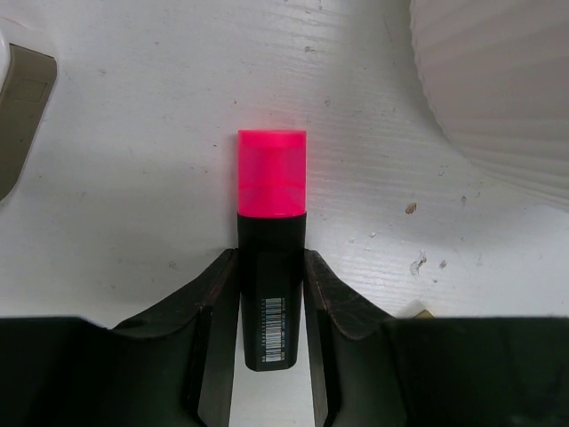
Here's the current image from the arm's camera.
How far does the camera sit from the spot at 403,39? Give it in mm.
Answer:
134 millimeters
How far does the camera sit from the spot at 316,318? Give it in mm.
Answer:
77 millimeters
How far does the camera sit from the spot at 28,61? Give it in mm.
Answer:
109 millimeters
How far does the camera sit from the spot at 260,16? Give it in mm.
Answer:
127 millimeters
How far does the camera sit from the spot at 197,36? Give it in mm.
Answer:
127 millimeters
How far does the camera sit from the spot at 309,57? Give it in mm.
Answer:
133 millimeters
